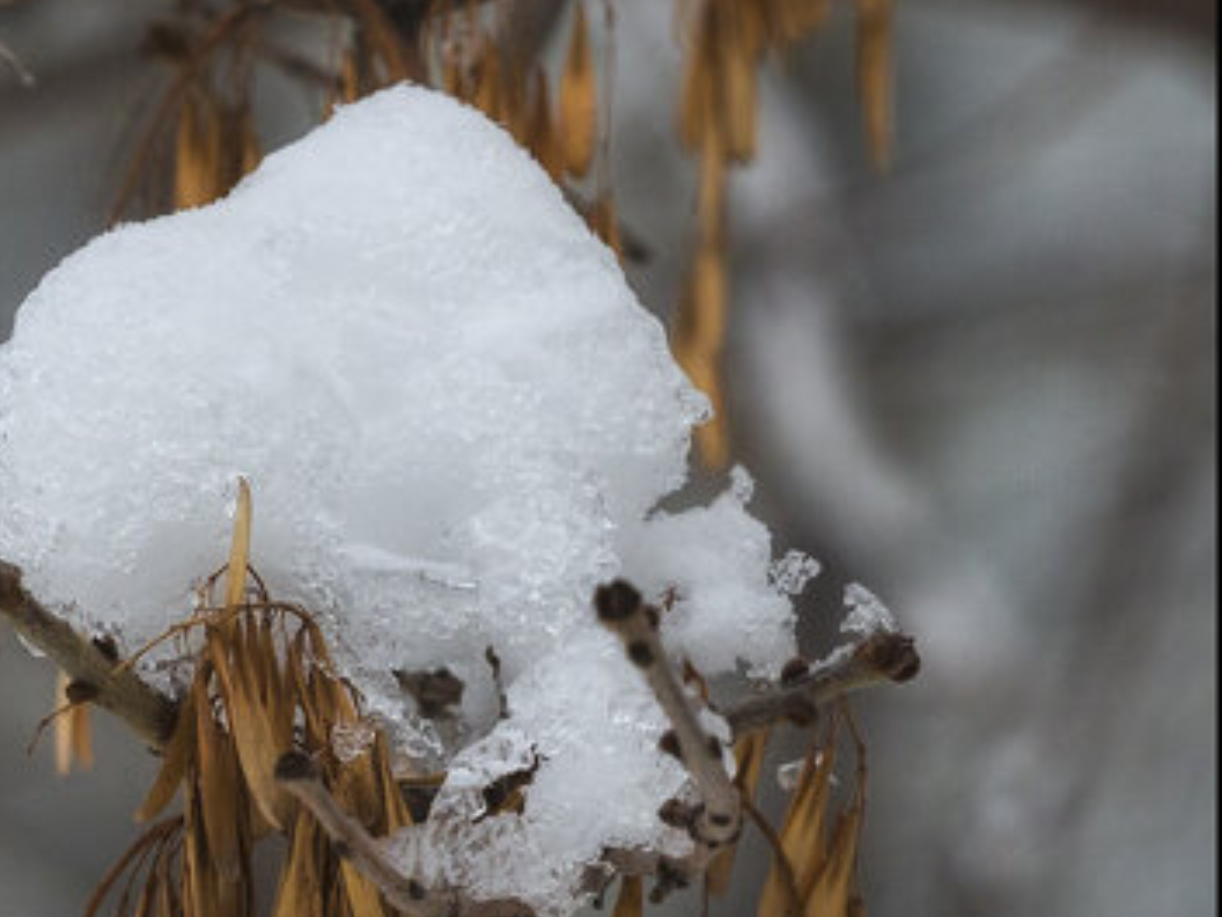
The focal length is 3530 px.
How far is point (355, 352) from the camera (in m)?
0.543
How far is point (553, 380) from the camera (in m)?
0.533
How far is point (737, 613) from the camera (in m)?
0.521
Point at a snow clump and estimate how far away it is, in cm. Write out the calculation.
Position in the image: (387, 474)
Opposite edges: (88, 244), (713, 724)
Size in pixels = sqrt((713 - 88)^2 + (724 - 244)^2) = 788 px
Real size: about 11.9 cm
Depth = focal length * real size / size in pixels = 3530 * 11.9 / 788 = 53.3 cm
